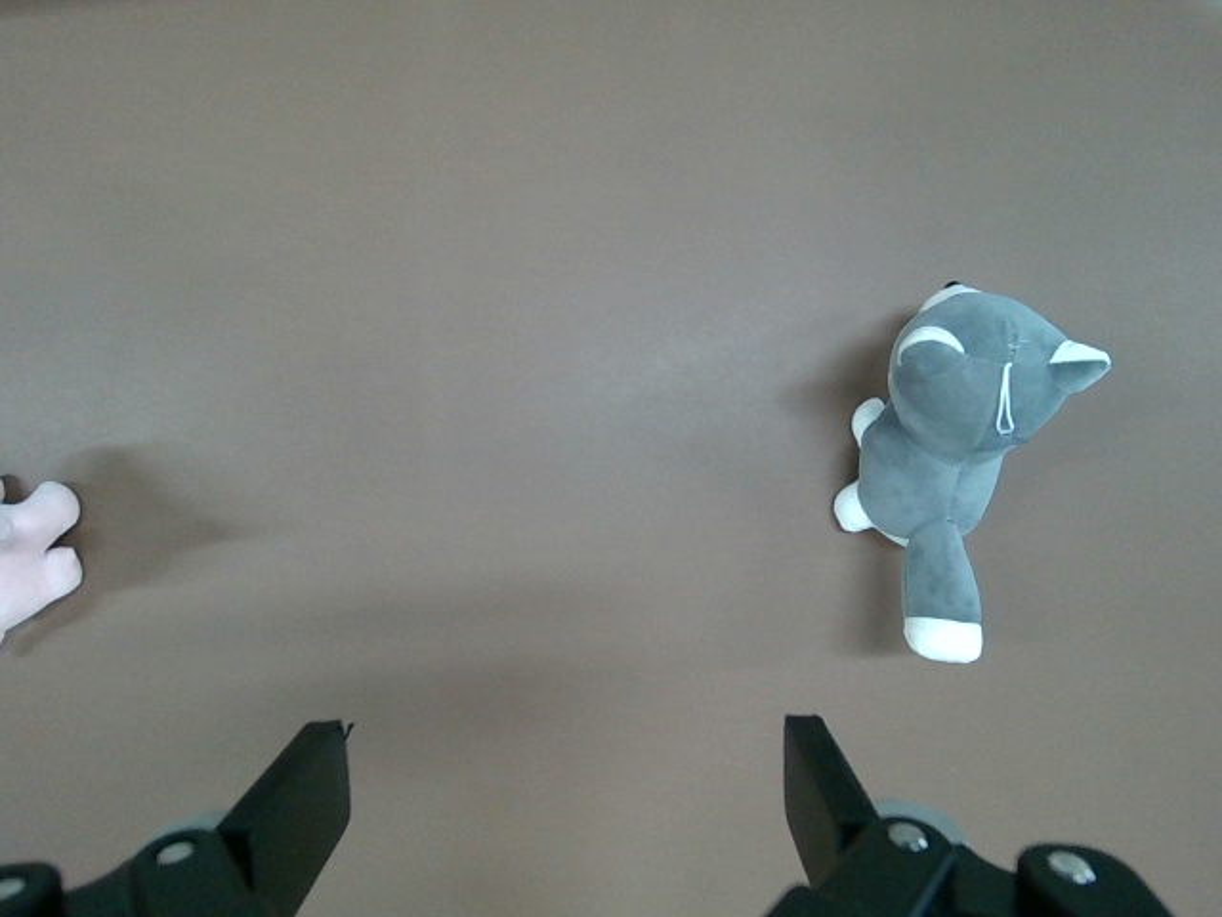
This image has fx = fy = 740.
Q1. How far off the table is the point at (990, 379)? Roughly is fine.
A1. roughly 15 cm

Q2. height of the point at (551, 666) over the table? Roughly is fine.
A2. roughly 0 cm

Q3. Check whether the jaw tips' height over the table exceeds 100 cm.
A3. no

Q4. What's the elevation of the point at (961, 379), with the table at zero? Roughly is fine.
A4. roughly 15 cm

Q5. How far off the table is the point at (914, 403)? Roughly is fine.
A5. roughly 12 cm

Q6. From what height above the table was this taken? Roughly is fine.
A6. roughly 62 cm

